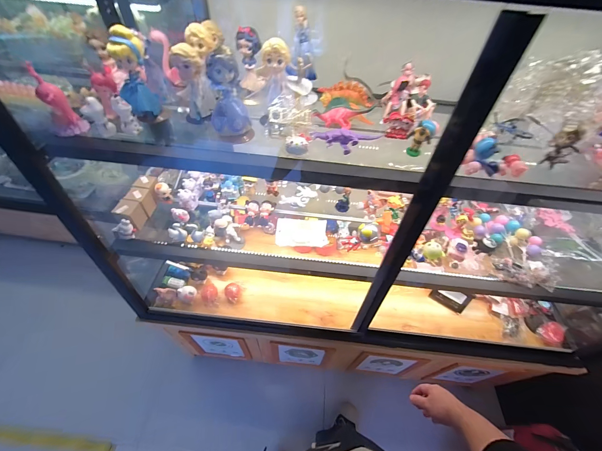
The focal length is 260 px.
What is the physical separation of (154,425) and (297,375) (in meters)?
0.694

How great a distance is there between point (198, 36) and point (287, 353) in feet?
3.537

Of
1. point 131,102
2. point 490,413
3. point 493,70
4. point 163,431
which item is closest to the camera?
point 493,70

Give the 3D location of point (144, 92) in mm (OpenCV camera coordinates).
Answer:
(-314, -268, 517)

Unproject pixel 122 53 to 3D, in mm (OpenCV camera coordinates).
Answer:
(-317, -305, 455)

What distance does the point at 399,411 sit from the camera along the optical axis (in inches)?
47.21

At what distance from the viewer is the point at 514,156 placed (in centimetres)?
49.4

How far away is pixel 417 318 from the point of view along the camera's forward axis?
0.974 m

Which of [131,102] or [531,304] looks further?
[531,304]

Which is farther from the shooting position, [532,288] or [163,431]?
[163,431]

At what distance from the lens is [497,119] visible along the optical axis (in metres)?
0.588

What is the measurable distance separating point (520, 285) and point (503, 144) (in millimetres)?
384

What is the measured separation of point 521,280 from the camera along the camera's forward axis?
27.28 inches

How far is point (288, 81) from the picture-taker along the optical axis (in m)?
0.518

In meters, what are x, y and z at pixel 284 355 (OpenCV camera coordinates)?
(-0.070, 0.555, 1.097)

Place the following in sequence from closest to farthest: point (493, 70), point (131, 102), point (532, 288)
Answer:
point (493, 70)
point (131, 102)
point (532, 288)

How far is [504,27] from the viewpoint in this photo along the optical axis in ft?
0.901

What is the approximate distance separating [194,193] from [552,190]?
872 mm

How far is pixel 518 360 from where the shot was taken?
931mm

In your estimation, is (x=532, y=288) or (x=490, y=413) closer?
(x=532, y=288)

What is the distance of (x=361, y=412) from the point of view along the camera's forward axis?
1.237 metres

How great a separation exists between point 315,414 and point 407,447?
0.425 meters

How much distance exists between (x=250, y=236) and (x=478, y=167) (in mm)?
840
